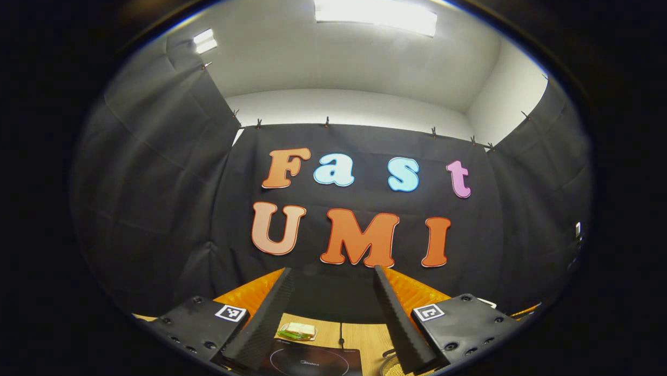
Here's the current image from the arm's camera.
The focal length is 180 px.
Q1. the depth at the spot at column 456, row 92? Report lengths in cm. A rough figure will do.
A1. 184

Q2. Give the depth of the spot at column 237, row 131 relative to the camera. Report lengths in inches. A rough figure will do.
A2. 57

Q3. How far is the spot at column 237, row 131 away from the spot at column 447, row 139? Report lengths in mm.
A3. 1857

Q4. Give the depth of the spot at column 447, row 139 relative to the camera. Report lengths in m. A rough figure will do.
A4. 1.01

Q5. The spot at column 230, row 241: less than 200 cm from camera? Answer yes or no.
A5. yes

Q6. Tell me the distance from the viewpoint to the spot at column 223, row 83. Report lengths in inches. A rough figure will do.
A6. 87

